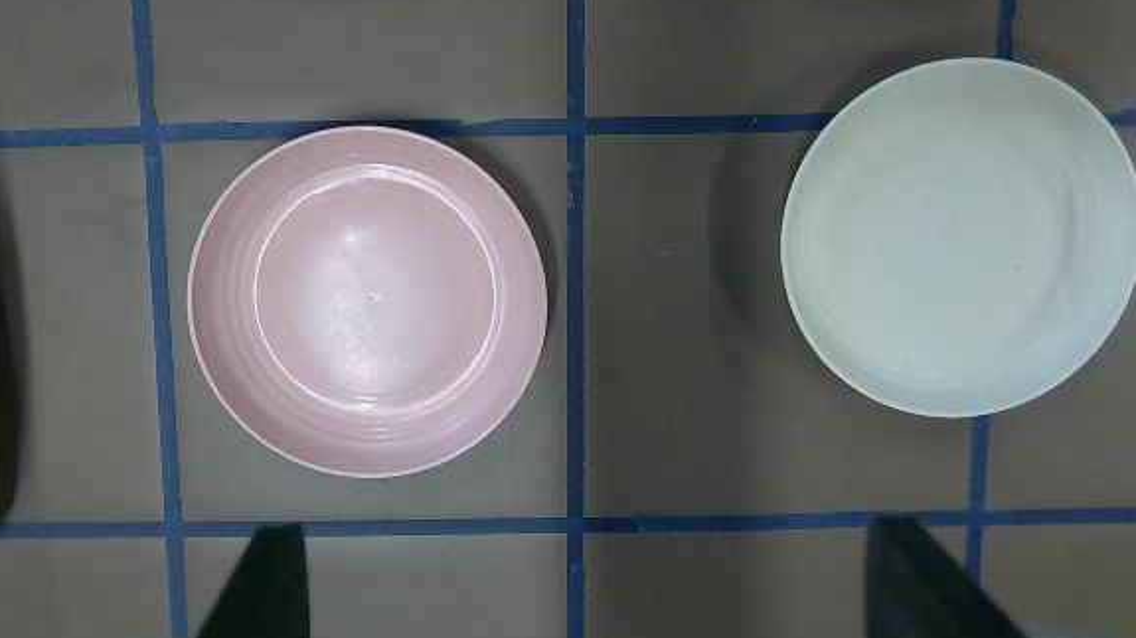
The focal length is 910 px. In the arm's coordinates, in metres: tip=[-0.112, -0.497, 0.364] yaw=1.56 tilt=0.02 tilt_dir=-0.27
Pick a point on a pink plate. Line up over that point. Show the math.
Pink plate: pixel (366, 301)
Going straight down, the gripper lands at: (534, 229)
Gap right in the image: about -0.100 m
Gap up in the image: about -0.041 m
Image right, in the arm's axes = (cos(yaw), sin(yaw)) = (cos(1.56), sin(1.56)) = (0.011, 1.000)
Image up, in the arm's axes = (-sin(yaw), cos(yaw)) = (-1.000, 0.011)
Move = gap right * image right + gap up * image up = -0.100 * (0.011, 1.000) + (-0.041) * (-1.000, 0.011) = (0.040, -0.100) m
New position = tip + move = (-0.112, -0.497) + (0.040, -0.100) = (-0.072, -0.597) m
Length of the move = sqrt(0.040^2 + (-0.100)^2) = 0.108 m
Lined up already (within 0.02 m)? 0.108 >= 0.02, so no
